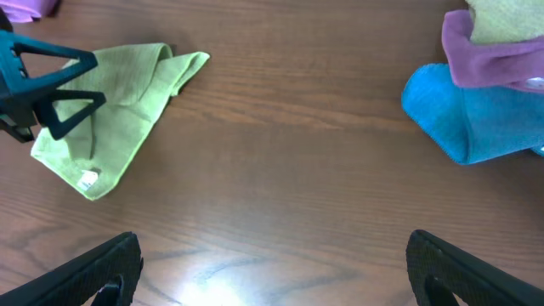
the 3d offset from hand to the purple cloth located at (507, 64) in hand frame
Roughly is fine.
Right by 27 centimetres / up by 3 centimetres / forward by 26 centimetres

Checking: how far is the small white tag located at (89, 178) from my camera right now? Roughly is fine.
42 centimetres

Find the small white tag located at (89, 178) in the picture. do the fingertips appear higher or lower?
Lower

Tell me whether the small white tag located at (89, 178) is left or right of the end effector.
Left

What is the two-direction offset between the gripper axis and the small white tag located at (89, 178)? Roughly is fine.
Left by 28 centimetres / down by 14 centimetres

